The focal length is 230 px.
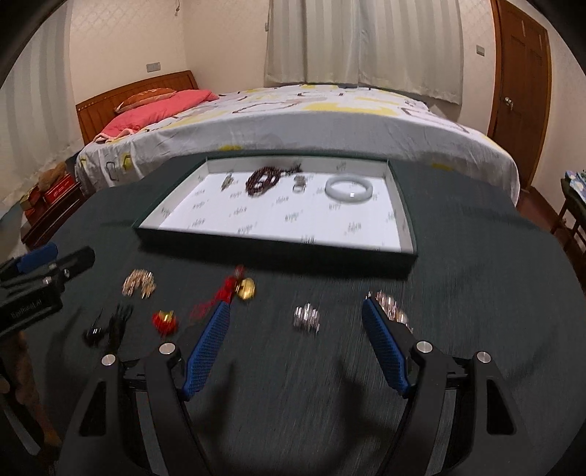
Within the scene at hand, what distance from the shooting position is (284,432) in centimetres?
10.9

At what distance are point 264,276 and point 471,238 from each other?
25.4 centimetres

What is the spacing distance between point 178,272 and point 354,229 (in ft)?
0.652

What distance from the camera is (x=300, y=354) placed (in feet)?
0.496

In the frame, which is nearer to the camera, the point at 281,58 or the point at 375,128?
the point at 375,128

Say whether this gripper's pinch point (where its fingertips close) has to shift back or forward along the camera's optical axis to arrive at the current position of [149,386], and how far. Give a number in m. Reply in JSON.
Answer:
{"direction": "back", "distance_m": 0.079}

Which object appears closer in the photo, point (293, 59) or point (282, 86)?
point (293, 59)

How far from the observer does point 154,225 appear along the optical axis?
0.270m

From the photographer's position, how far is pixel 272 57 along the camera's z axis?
53.83 inches

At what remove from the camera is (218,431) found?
0.108 metres

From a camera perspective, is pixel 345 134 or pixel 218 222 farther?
pixel 345 134

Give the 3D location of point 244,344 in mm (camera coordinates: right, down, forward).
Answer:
(-40, 76, 160)

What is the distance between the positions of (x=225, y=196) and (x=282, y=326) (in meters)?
0.226

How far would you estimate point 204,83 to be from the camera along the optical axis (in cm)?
166.1

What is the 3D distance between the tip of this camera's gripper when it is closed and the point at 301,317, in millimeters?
41

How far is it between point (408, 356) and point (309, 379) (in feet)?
0.301

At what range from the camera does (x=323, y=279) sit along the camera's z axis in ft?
0.654

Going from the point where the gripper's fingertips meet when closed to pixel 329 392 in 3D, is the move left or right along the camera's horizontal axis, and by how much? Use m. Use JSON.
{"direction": "right", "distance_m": 0.022}

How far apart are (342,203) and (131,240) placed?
1.001 feet

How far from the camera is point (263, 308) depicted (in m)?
0.183

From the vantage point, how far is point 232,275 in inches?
8.31

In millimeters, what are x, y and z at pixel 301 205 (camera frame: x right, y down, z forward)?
(7, -51, 285)

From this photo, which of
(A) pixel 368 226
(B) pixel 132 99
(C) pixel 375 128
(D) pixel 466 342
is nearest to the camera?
(D) pixel 466 342

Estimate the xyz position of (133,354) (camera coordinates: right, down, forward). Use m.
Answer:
(-0.148, 0.099, 0.147)

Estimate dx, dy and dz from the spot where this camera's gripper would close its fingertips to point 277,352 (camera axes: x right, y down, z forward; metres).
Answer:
(-0.015, 0.043, 0.024)

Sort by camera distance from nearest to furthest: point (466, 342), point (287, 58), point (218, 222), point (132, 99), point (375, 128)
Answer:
point (466, 342), point (218, 222), point (375, 128), point (132, 99), point (287, 58)

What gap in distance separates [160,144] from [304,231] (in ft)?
2.325
